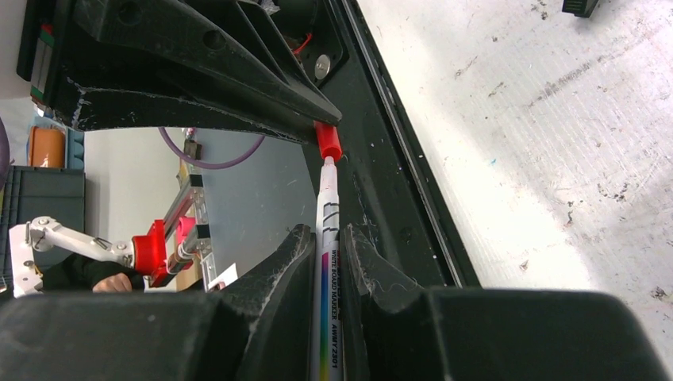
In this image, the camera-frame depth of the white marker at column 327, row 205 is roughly 151 mm.
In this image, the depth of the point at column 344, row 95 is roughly 393 mm.
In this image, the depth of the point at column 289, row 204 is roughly 479 mm.
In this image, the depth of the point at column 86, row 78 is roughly 127 mm.
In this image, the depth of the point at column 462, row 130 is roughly 279 mm.
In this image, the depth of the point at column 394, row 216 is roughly 332 mm.
